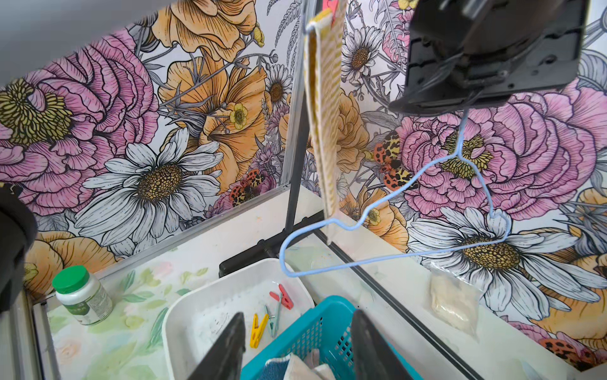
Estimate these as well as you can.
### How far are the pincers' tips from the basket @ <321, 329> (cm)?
32.1 cm

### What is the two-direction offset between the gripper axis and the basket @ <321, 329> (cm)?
3.8 cm to the right, 26.6 cm down

